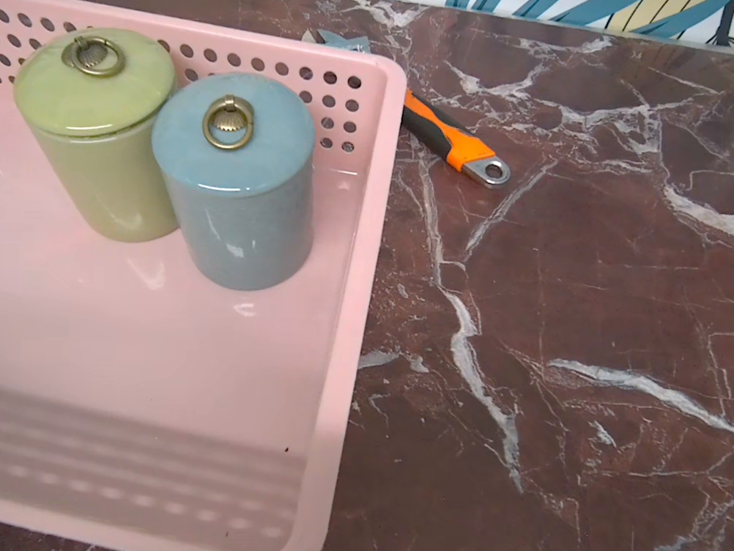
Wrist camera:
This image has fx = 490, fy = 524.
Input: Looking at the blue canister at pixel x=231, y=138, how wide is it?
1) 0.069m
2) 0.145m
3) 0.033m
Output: 1
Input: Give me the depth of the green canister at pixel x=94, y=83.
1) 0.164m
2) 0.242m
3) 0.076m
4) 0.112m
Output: 2
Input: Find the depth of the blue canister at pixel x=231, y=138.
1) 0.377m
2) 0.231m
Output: 2
